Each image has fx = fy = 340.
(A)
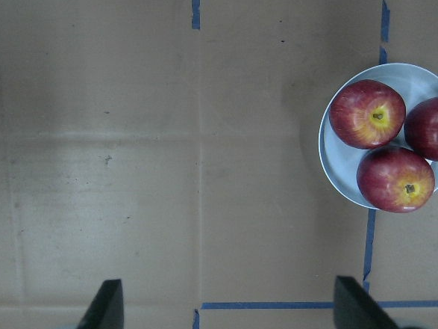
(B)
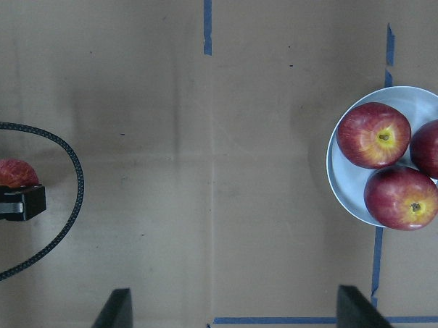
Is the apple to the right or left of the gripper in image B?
right
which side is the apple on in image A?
right
